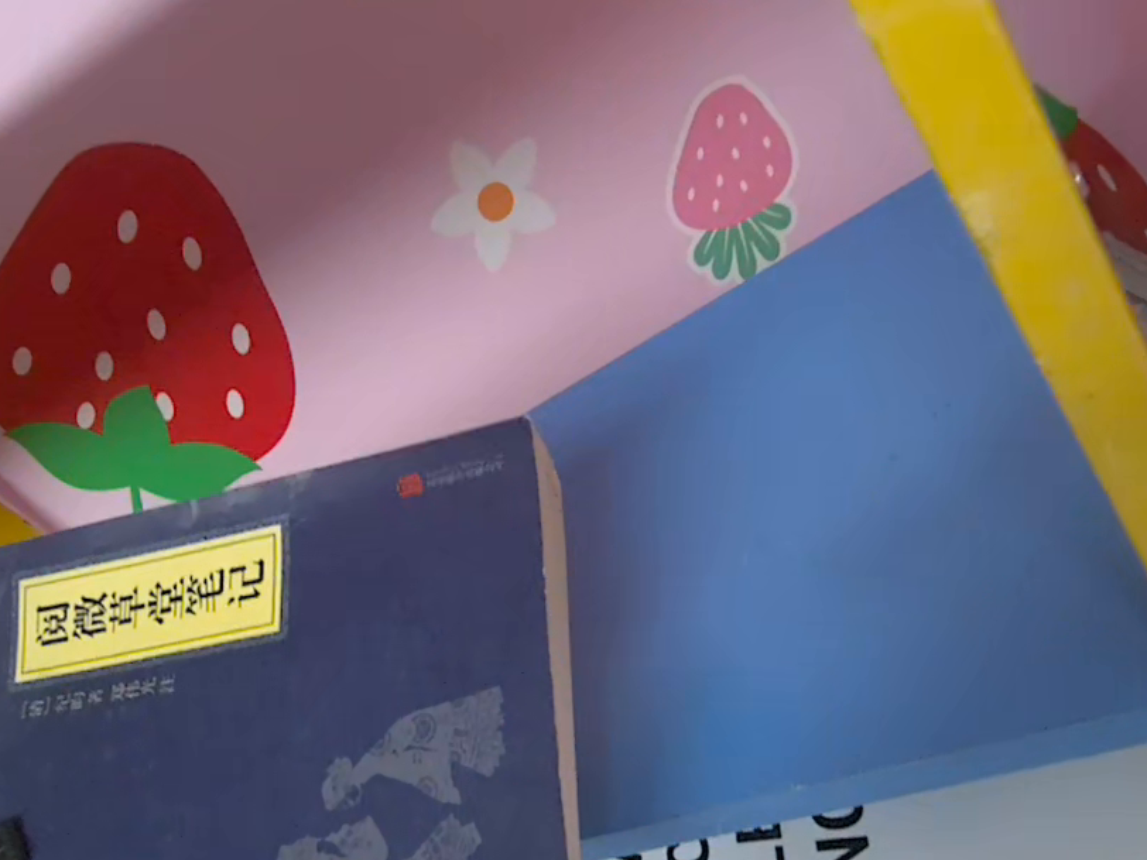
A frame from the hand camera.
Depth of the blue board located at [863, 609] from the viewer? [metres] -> around 0.252 m
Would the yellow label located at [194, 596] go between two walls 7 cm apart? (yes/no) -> yes
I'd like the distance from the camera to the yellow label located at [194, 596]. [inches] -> around 10.8 in
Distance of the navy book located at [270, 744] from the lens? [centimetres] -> around 24.8 cm
